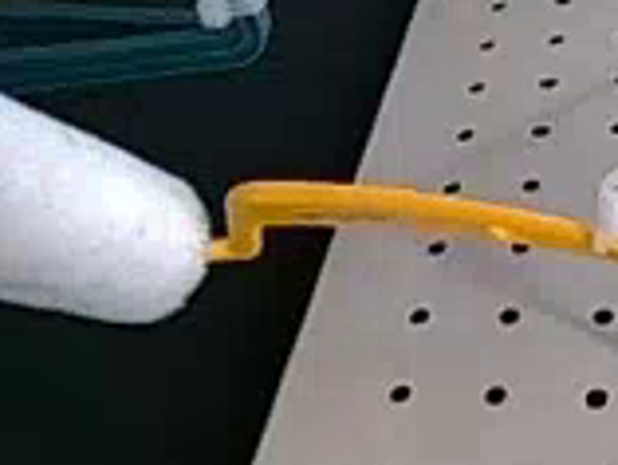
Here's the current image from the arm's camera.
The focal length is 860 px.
the surface at (612, 407) distance from viewpoint = 22.0 centimetres
true distance the surface at (297, 171) to the surface at (218, 384) = 10.7 centimetres
straight-line distance the surface at (135, 179) to the surface at (281, 293) = 10.9 centimetres
the surface at (218, 384) observed depth = 30.1 centimetres
direct distance the surface at (529, 183)–the surface at (612, 407) = 9.9 centimetres
farther one between the surface at (135, 179) and the surface at (529, 183) = The surface at (529, 183)
the surface at (564, 68) z distance from camera = 33.0 centimetres
depth of the surface at (297, 171) = 37.0 centimetres
